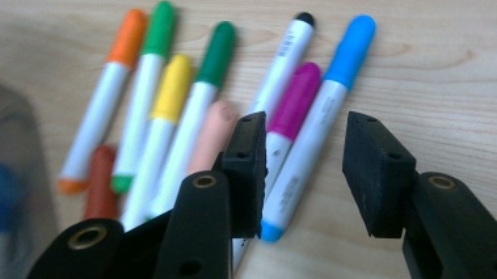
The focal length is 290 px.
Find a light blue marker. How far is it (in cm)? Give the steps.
Position in the image: (350, 55)
Endpoints: (264, 240), (368, 16)
Span in pixels = √((368 - 264)² + (240 - 16)²) = 247 px
Real span ≈ 13.5 cm
Depth = focal length · real span / span in pixels = 290 · 13.5 / 247 = 15.9 cm
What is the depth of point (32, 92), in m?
0.225
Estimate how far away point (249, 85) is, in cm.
18.2
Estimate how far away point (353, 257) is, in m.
0.139
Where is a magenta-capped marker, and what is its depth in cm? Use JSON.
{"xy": [286, 121], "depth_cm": 15.3}
